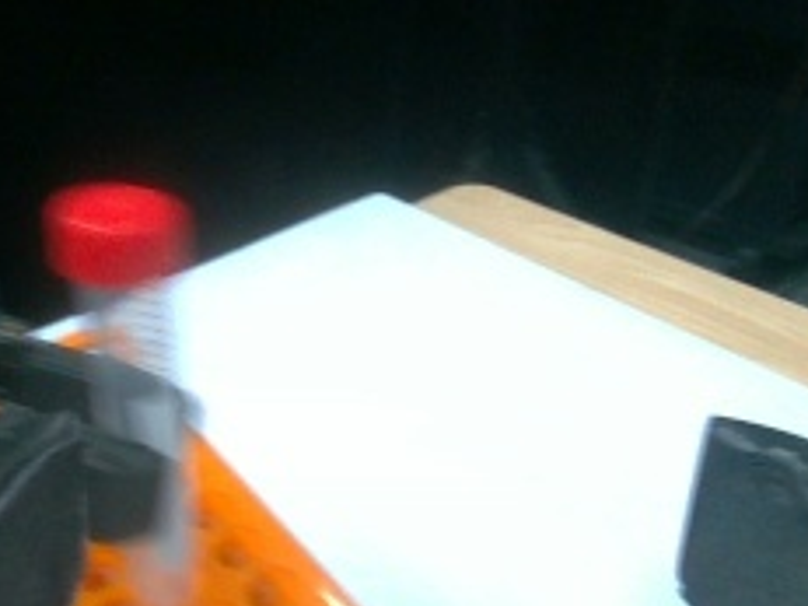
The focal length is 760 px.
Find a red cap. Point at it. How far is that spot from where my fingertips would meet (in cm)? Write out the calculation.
Where the fingertips would meet: at (366, 460), depth ≈ 11.2 cm
Red cap: at (120, 225), depth ≈ 11.5 cm
Forward = object depth - fingertip depth = 11.5 - 11.2 = 0.3 cm
Right of the fingertips ≈ -3.7 cm
Down from the fingertips ≈ -3.5 cm
Total distance = √(forward² + right² + down²) = √(0.3² + (-3.7)² + (-3.5)²) = 5.1 cm
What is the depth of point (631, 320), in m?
0.42
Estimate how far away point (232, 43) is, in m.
1.15
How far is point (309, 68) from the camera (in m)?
1.28
